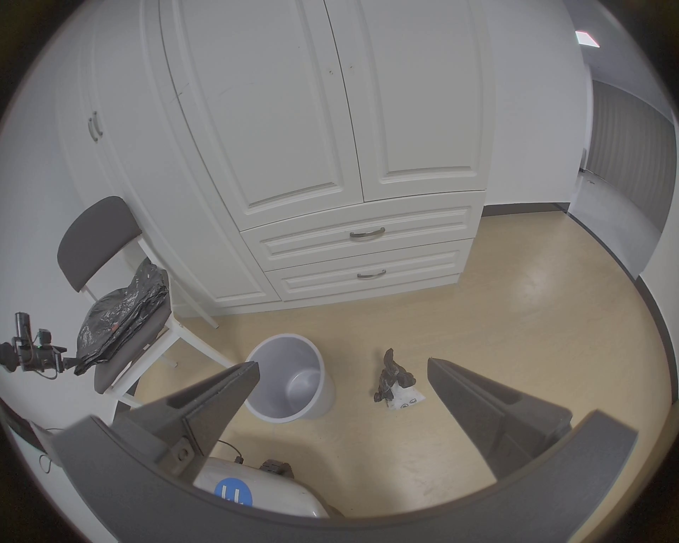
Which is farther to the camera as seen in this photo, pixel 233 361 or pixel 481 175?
pixel 233 361

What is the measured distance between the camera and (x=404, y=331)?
0.660 m

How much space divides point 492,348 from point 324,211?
2.469 feet

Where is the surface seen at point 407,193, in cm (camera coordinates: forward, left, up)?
(47.3, -19.0, 21.9)

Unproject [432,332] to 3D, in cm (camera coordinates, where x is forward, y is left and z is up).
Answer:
(63.1, -35.1, -23.0)

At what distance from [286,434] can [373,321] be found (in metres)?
0.522

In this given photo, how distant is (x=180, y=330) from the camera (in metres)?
0.391

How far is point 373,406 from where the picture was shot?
0.494 metres

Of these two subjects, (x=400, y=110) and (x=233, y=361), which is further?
(x=233, y=361)

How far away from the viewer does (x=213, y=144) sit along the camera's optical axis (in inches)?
13.77

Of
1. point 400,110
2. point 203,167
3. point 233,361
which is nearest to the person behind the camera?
point 400,110

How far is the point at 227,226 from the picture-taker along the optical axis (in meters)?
0.520

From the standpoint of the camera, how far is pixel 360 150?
396mm

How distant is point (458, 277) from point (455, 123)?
2.009 feet

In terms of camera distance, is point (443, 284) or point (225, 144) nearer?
point (225, 144)

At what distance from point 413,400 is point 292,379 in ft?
1.347

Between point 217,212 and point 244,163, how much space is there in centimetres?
18.3

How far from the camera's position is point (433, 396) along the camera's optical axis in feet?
1.548

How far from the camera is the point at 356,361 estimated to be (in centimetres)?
61.4

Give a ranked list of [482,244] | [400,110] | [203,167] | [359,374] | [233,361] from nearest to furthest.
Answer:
[400,110] < [203,167] < [359,374] < [233,361] < [482,244]

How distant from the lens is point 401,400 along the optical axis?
449mm

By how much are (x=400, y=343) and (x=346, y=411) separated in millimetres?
300

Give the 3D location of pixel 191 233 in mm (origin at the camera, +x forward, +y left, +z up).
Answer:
(524, 521, 132)
